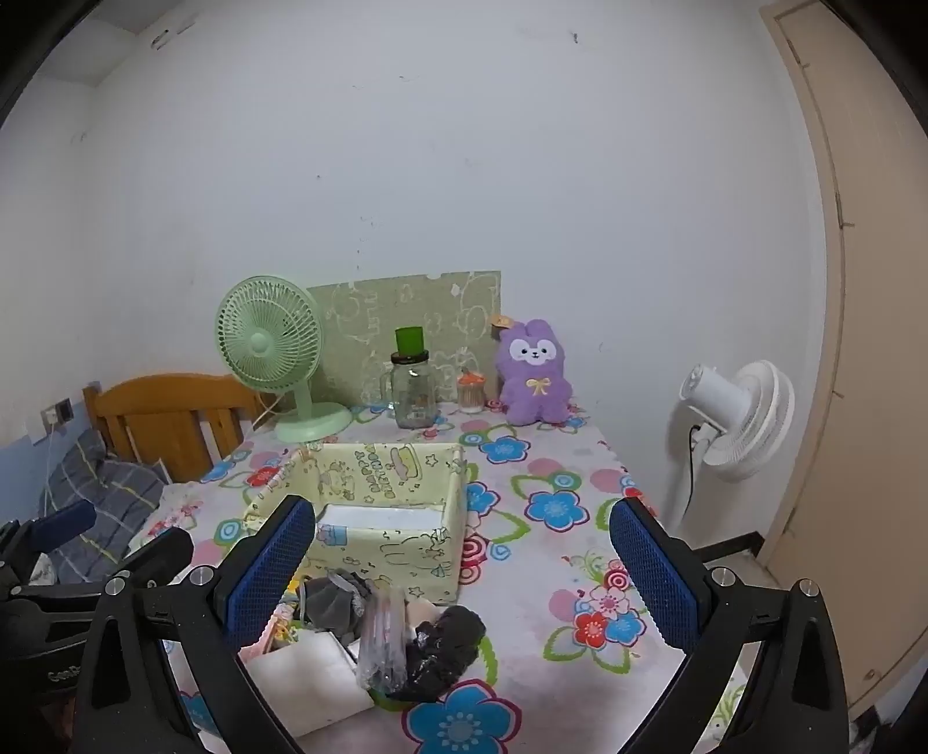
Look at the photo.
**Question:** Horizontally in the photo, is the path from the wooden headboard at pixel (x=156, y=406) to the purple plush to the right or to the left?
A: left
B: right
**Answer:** B

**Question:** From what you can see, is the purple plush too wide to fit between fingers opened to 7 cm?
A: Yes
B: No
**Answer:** A

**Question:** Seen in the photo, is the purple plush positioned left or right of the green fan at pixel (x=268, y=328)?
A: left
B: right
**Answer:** B

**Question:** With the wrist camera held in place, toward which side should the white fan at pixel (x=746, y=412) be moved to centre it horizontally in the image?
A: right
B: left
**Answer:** B

